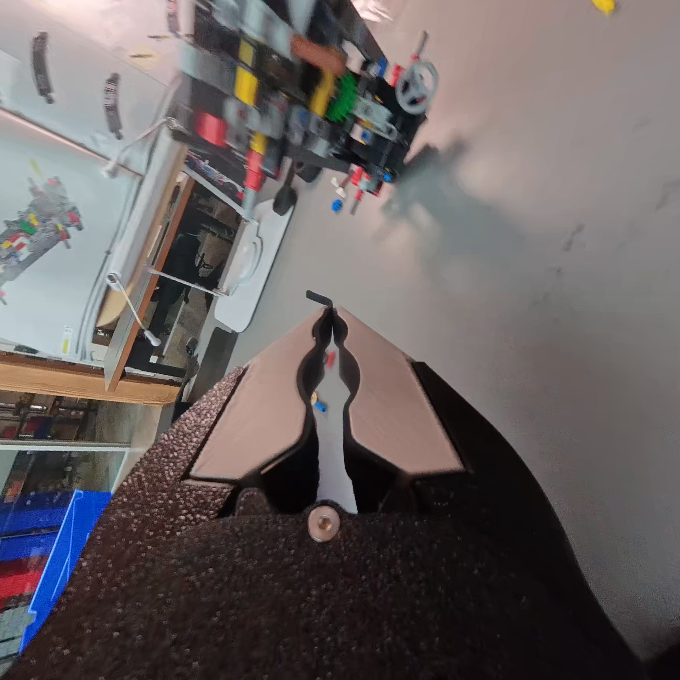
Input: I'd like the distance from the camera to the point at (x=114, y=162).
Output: 31.1 cm
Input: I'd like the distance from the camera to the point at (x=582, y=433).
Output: 13.5 cm
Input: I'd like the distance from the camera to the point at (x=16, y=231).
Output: 31.0 cm
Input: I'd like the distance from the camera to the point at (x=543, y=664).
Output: 3.8 cm
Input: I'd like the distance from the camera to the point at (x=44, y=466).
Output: 315.1 cm
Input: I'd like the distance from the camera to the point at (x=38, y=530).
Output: 315.7 cm
